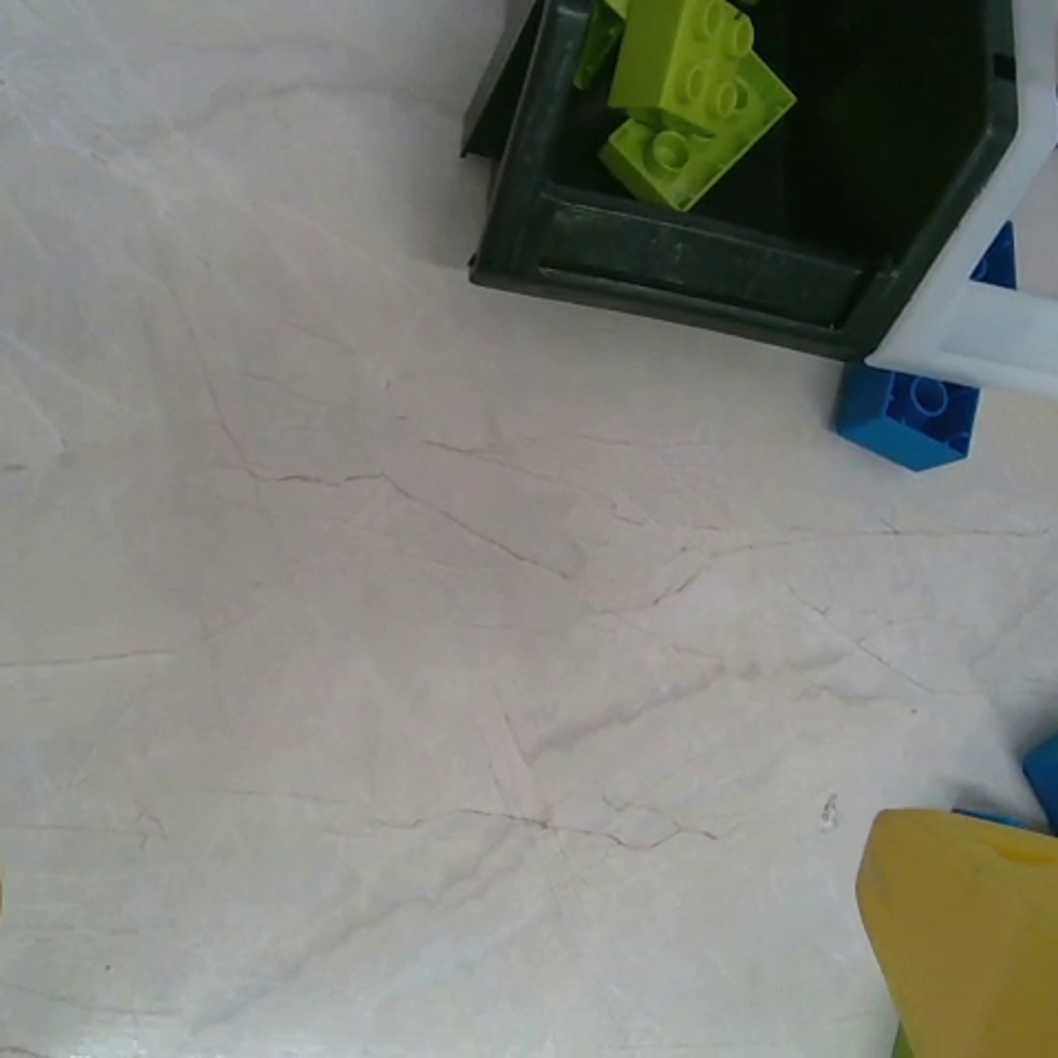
In the photo, the lime green lego near (x=684, y=49) appears, relative to the blue brick near (x=913, y=419), more to the left.
The way the blue brick near (x=913, y=419) must go, vertically in the frame, to land at the lime green lego near (x=684, y=49) is up.
If the robot picked up the black plastic bin near (x=865, y=164), it would carry it to the lime green lego near (x=684, y=49) by moving it to the left in the frame.
Vertical direction of the black plastic bin near (x=865, y=164) from the blue brick near (x=913, y=419) in the frame: up
